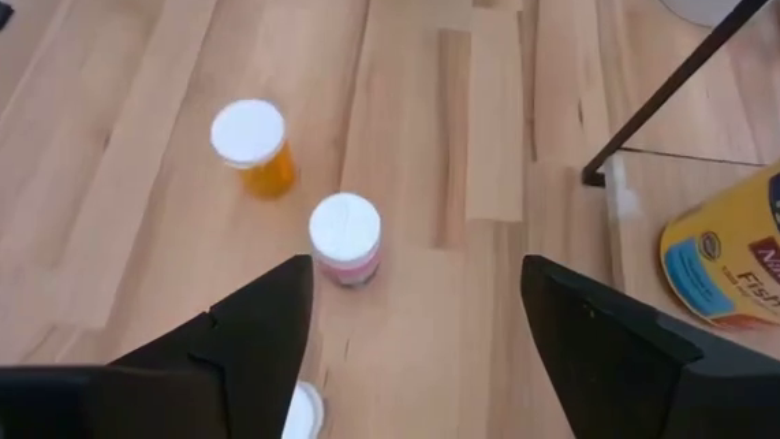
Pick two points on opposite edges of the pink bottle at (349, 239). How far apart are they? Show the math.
Real span ≈ 3.7 cm
Opposite edges: (310, 239), (380, 239)
Apparent span = 380 - 310 = 70 px
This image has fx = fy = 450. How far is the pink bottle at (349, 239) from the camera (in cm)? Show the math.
Depth = focal length * real span / apparent span = 450 * 3.7 / 70 = 23.8 cm
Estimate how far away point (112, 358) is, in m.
0.28
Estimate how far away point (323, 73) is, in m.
0.37
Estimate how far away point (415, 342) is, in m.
0.29
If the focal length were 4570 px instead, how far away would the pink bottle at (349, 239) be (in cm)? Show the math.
Depth = focal length * real span / apparent span = 4570 * 3.7 / 70 = 241.6 cm
